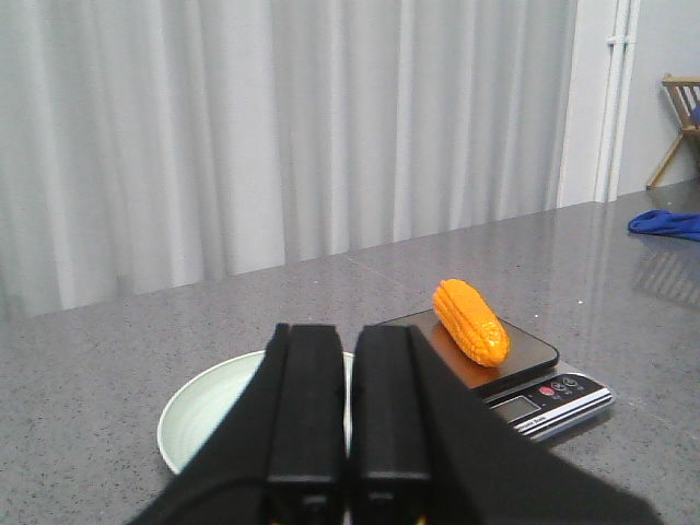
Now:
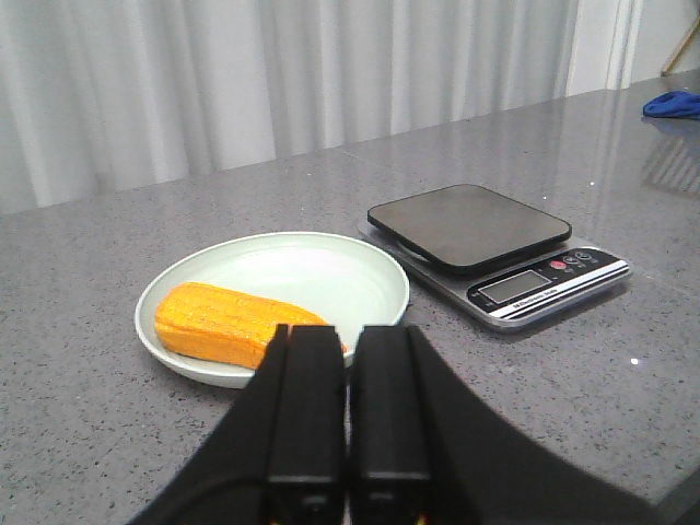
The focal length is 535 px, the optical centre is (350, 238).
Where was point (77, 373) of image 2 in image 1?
[100, 487]
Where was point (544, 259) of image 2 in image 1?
[534, 385]
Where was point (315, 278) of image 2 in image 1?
hidden
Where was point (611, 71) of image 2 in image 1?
[599, 183]
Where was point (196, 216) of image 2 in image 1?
[210, 323]
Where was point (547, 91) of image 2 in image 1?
[539, 202]
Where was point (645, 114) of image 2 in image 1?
[631, 230]
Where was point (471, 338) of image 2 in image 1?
hidden
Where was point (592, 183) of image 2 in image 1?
[580, 301]
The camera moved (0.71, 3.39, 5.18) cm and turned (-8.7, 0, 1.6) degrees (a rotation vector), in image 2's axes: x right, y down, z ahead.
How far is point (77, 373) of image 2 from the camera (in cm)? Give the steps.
Match in image 1: (100, 487)
Lens distortion: small
Corrected for the turn = (100, 487) rotated by (8.7, 0, -1.6) degrees = (120, 400)
Parallax in x = 120 - 77 = 43 px
Pixels from centre = 120 - 350 = -230 px
Depth = (focal length * move right - pixels from centre * move ahead) / parallax = (535 * 0.71 - (-230) * 5.18) / 43 = (379.85 - (-1191.4)) / 43 = 1571.25 / 43 = 36.5 cm
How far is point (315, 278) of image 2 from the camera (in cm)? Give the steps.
Match in image 1: hidden, so can't triangulate
Depth: about 45.9 cm
